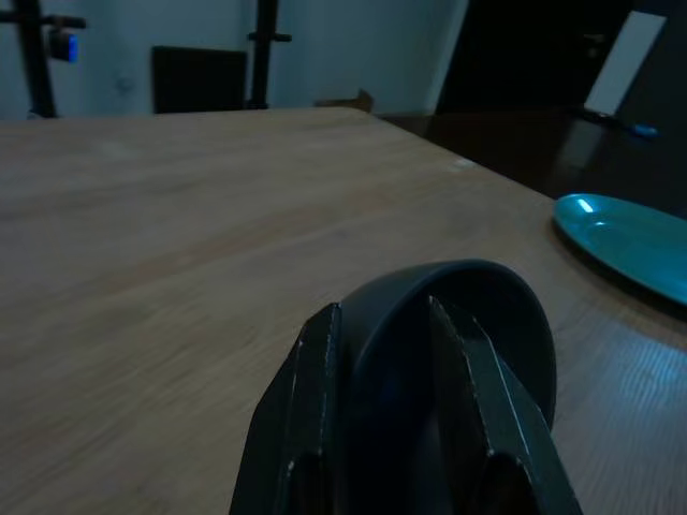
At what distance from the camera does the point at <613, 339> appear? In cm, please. The camera is 27.8 cm from the point at <613, 339>.
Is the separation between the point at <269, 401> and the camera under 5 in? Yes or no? Yes.
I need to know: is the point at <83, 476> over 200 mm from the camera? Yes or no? No.
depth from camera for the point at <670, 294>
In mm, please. Around 324 mm.
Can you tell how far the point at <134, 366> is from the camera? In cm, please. 18.5 cm from the camera.
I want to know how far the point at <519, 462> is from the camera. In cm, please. 6.1 cm from the camera.
